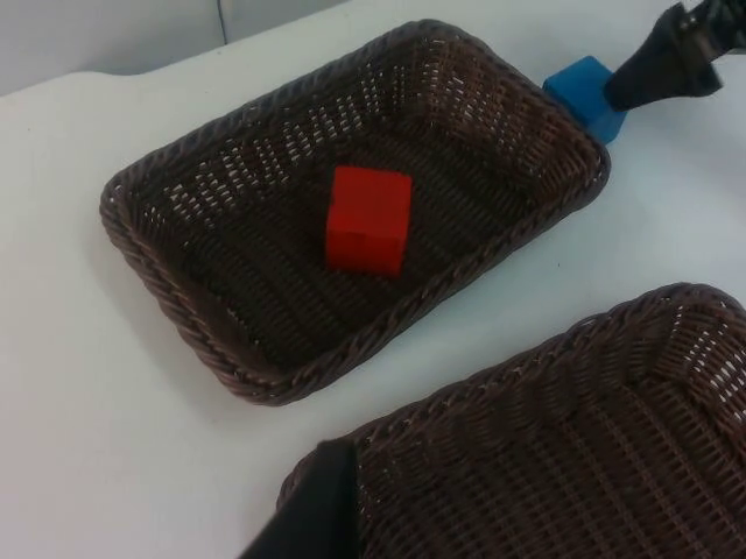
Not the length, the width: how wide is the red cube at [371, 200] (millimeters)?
48 mm or so.
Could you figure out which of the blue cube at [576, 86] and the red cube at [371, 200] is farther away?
My answer is the blue cube.
